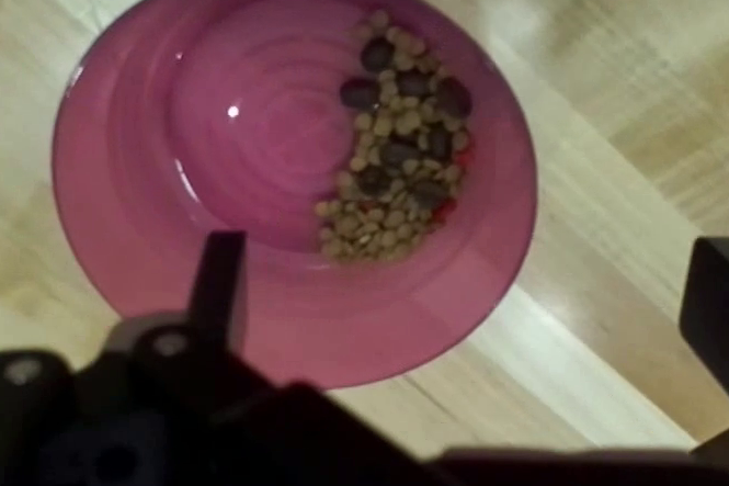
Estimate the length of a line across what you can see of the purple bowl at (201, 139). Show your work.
Real size ≈ 14.8 cm
Edges: (76, 73), (520, 263)
Size in the image = sqrt((520 - 76)^2 + (263 - 73)^2) = 483 px
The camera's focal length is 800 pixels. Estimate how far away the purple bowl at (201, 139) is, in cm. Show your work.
Distance = focal length * real size / size in the image = 800 * 14.8 / 483 = 24.5 cm
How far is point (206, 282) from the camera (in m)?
0.13
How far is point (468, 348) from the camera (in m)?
0.28
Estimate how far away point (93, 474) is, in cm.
11.1
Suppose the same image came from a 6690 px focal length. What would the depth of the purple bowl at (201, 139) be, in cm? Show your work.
Distance = focal length * real size / size in the image = 6690 * 14.8 / 483 = 205.0 cm
